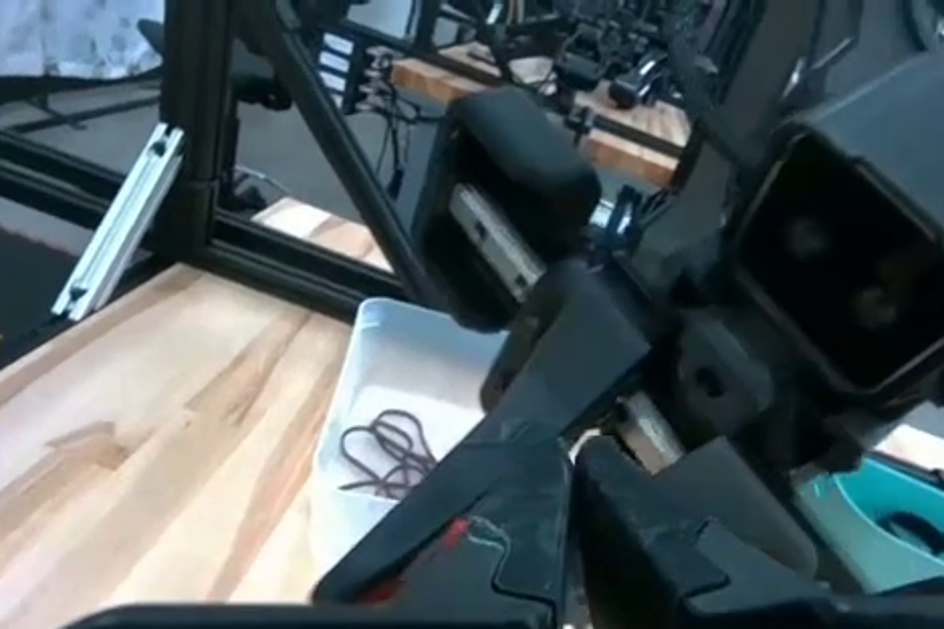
Prompt: I need to center on the teal basket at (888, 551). Shift left or right?
Response: right

Prompt: Question for the scene: gripper goes 50 cm ahead in its facing direction — is the teal basket still beyond it? Answer yes or no.
Response: No.

